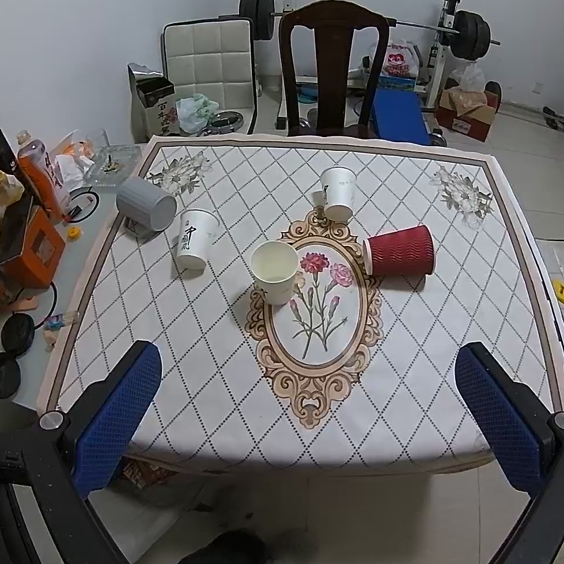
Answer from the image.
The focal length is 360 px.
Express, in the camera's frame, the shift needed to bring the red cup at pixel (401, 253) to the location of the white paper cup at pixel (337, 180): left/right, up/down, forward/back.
left by 9.5 cm / up by 13.5 cm / forward by 10.7 cm

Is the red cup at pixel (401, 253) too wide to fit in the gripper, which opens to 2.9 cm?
yes

